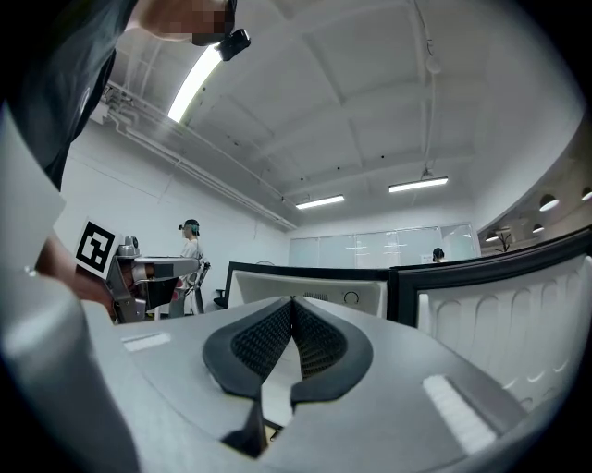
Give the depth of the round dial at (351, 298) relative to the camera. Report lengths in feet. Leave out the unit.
0.8
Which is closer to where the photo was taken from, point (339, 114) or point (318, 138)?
point (339, 114)
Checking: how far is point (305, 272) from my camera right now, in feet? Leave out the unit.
0.9
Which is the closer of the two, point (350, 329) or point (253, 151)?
point (350, 329)
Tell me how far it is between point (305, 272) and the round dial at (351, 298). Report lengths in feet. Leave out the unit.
0.3
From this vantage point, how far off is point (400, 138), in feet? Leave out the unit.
7.4
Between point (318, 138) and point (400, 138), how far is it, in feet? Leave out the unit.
6.0
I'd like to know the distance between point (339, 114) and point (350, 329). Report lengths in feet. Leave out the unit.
10.4
